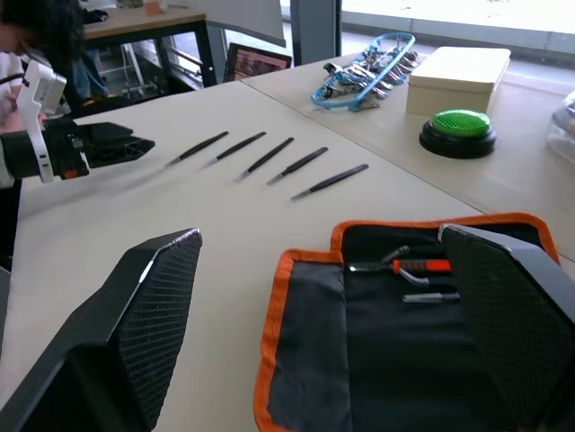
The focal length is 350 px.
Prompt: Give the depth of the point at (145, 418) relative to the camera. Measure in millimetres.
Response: Approximately 65 mm

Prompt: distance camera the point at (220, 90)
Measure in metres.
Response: Approximately 0.71 m

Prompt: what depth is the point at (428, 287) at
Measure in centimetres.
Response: Approximately 26 cm

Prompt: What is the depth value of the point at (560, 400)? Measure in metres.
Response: Approximately 0.06 m

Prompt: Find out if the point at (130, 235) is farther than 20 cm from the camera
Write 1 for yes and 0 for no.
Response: 1

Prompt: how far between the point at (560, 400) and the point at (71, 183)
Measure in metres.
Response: Approximately 0.51 m

